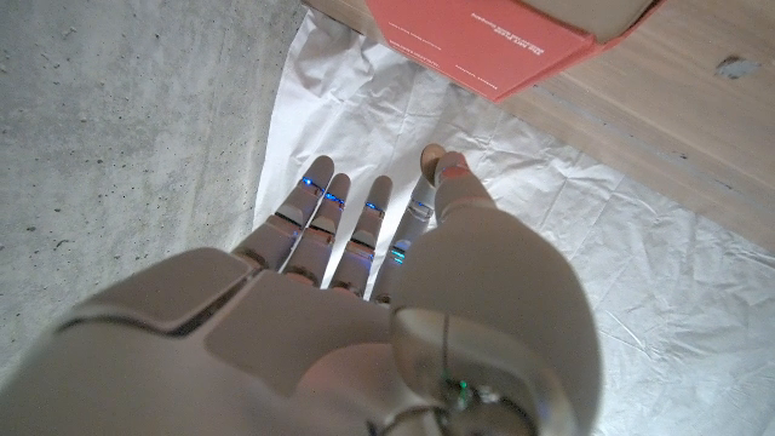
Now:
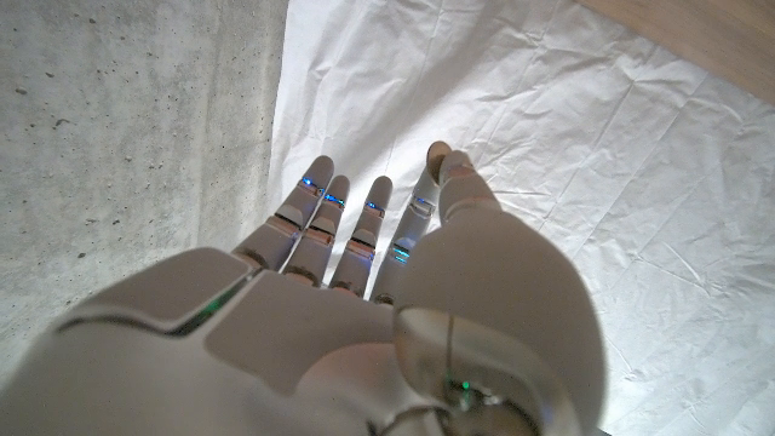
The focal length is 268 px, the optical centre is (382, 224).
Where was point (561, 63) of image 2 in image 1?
[506, 162]
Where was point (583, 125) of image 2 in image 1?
[529, 211]
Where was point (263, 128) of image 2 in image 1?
[247, 200]
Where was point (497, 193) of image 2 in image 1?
hidden
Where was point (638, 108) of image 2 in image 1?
[573, 199]
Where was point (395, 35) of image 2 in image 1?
[367, 131]
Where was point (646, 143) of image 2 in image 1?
[582, 227]
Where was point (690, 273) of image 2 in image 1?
[632, 338]
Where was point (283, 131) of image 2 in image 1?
[265, 204]
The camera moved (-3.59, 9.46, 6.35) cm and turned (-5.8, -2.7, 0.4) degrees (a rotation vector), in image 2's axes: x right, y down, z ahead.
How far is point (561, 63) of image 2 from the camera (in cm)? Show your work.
Match in image 1: (506, 162)
Lens distortion: small, but non-square pixels can throw off triangulation
Estimated depth ≈ 52.2 cm
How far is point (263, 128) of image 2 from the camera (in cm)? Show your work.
Match in image 1: (247, 200)
Lens distortion: small, but non-square pixels can throw off triangulation
Estimated depth ≈ 71.1 cm
